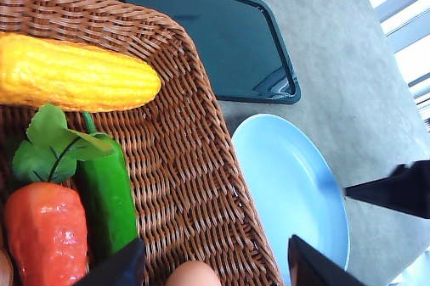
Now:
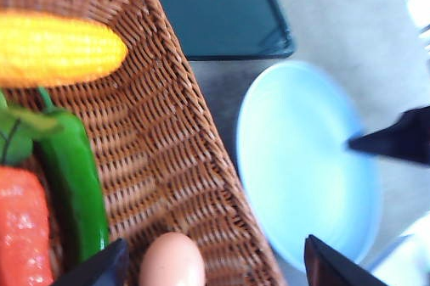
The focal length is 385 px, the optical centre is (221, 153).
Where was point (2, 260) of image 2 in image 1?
[44, 275]
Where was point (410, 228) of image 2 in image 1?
[399, 276]
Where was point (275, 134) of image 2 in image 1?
[282, 174]
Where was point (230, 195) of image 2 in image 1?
[250, 228]
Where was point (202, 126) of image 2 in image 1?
[227, 160]
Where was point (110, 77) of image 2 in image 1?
[140, 108]
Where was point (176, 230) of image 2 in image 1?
[193, 259]
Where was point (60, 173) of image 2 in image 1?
[99, 194]
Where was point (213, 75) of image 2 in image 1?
[228, 114]
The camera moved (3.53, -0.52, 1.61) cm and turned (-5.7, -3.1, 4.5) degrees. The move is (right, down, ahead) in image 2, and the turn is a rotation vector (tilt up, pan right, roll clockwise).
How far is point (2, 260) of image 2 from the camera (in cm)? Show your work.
Same point in image 1: (44, 275)
Lens distortion: small
With the camera's turn undone = (44, 275) rotated by (5.7, 3.1, -4.5) degrees = (81, 244)
Parallax in x = 81 - 2 = 79 px
Pixels from centre = 81 - 221 = -140 px
Depth = (focal length * move right - pixels from centre * move ahead) / parallax = (385 * 3.53 - (-140) * 1.61) / 79 = (1359.05 - (-225.4)) / 79 = 1584.45 / 79 = 20.1 cm
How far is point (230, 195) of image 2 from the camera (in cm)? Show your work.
Same point in image 1: (250, 228)
Lens distortion: small
With the camera's turn undone = (250, 228) rotated by (5.7, 3.1, -4.5) degrees = (275, 186)
Parallax in x = 275 - 230 = 45 px
Pixels from centre = 275 - 221 = 54 px
Depth = (focal length * move right - pixels from centre * move ahead) / parallax = (385 * 3.53 - 54 * 1.61) / 45 = (1359.05 - 86.94) / 45 = 1272.11 / 45 = 28.3 cm
